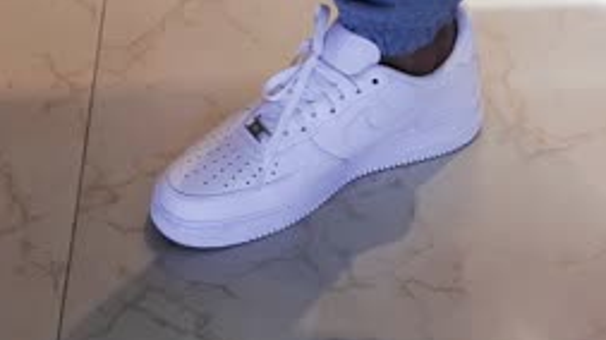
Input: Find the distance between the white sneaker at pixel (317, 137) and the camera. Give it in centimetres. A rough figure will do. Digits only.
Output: 181
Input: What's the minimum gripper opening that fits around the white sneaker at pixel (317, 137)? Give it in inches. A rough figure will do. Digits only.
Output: 4
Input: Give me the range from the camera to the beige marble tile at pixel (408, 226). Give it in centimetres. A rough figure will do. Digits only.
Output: 184
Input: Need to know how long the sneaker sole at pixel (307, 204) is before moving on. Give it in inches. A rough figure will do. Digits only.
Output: 10
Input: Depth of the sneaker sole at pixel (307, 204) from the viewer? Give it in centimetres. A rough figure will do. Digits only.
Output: 183
